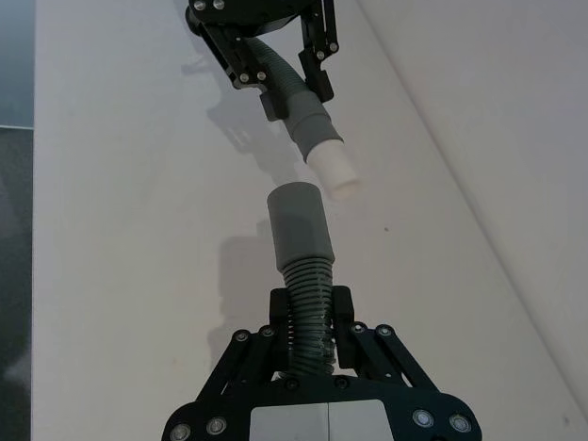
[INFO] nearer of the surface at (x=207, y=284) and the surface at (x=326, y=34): The surface at (x=326, y=34).
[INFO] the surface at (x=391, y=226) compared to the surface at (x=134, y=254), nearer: The surface at (x=134, y=254).
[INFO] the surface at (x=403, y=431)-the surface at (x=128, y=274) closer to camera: The surface at (x=403, y=431).
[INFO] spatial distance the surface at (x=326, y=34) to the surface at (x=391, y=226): 8.4 inches.
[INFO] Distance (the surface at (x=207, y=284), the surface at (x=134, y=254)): 2.4 inches.
